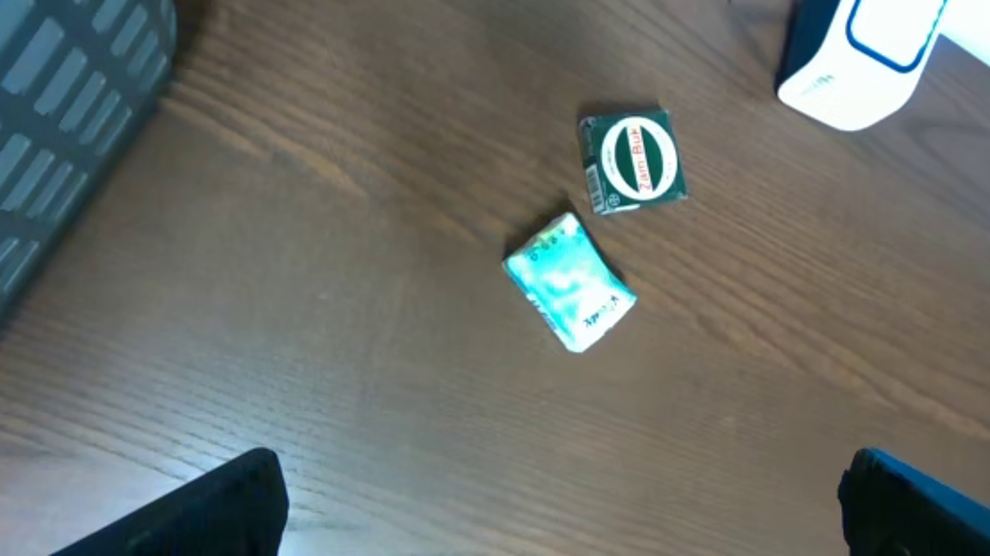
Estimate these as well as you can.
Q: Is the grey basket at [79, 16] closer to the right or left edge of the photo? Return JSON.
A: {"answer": "left"}
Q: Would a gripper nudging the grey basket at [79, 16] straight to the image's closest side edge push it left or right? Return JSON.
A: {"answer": "left"}
